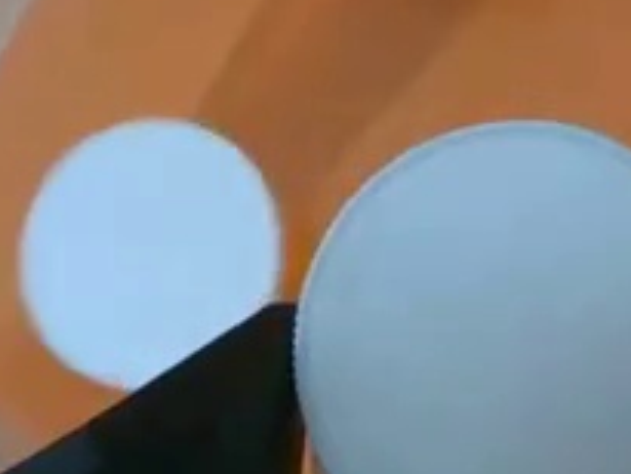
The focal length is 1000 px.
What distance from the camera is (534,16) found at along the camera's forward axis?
233 mm

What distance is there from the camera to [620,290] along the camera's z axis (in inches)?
3.62

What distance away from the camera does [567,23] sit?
0.231 metres

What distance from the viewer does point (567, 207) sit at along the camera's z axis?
0.306ft

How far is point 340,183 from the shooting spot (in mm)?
238

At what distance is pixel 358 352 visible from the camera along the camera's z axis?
9.5cm

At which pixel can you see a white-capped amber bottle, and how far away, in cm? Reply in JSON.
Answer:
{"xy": [524, 355], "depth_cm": 9.2}

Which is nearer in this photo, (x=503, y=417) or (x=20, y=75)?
(x=503, y=417)

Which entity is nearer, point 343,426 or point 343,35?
point 343,426

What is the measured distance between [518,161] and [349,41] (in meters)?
0.153

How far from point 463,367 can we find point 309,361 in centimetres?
1.5

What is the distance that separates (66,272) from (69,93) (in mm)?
94

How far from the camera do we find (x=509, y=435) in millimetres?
92

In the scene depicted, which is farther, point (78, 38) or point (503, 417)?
point (78, 38)

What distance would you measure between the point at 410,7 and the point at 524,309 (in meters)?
0.159

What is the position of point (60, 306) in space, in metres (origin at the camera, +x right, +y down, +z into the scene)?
(-0.042, 0.011, 0.171)

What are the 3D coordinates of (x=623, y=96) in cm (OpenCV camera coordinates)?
(7.2, -3.3, 22.6)

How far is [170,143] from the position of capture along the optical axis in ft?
0.566
